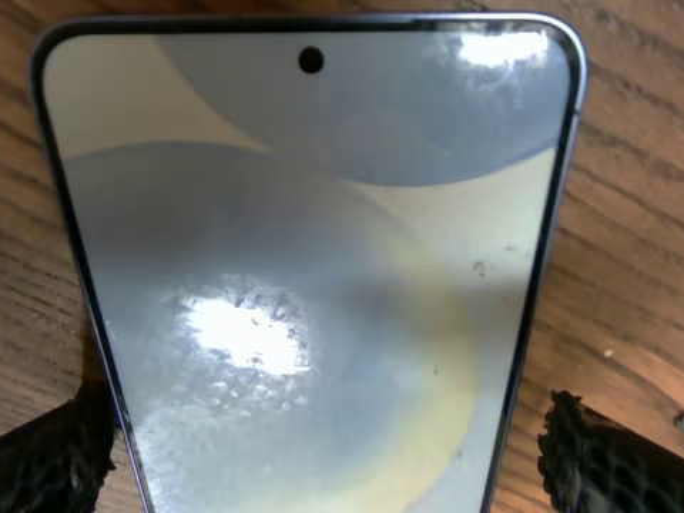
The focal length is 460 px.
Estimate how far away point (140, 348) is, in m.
0.08
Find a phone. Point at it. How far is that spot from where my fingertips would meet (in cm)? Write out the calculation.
Where the fingertips would meet: at (327, 421), depth: about 9.5 cm
Phone: at (309, 163), depth: about 7.1 cm
Forward = object depth - fingertip depth = 7.1 - 9.5 = -2.4 cm
Right of the fingertips: about -0.2 cm
Down from the fingertips: about -4.8 cm
Distance = sqrt(forward^2 + right^2 + down^2) = sqrt((-2.4)^2 + (-0.2)^2 + (-4.8)^2) = 5.4 cm
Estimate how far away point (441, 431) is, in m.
0.10
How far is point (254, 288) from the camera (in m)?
0.08
